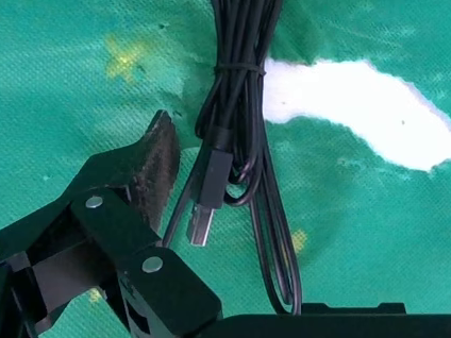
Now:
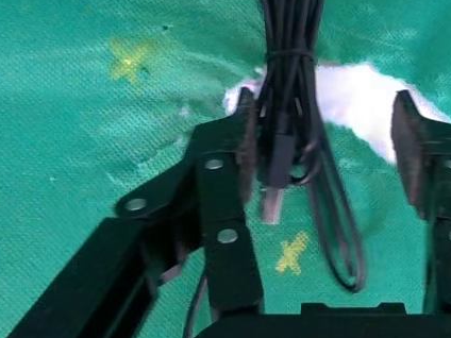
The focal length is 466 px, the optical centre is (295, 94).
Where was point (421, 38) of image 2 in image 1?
[420, 36]
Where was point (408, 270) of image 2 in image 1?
[407, 270]
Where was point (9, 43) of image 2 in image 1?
[3, 40]
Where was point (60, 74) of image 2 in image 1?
[55, 72]
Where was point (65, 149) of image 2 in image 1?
[60, 147]
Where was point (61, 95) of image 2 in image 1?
[56, 92]
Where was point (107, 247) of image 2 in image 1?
on the gripper
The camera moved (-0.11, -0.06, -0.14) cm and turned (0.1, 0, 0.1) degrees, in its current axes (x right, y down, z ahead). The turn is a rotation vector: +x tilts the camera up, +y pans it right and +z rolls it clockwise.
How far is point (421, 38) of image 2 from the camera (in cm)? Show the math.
Match in image 1: (420, 36)
Lens distortion: small
Without the rotation = (420, 36) rotated by (-0.1, 0, -0.1) degrees = (420, 37)
Parallax in x = 420 - 421 = -1 px, too small to triangulate
Depth ≈ 19.6 cm
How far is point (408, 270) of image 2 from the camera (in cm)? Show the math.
Match in image 1: (407, 270)
Lens distortion: small
Without the rotation = (407, 270) rotated by (-0.1, 0, -0.1) degrees = (407, 271)
Parallax in x = 407 - 408 = -1 px, too small to triangulate
Depth ≈ 19.2 cm
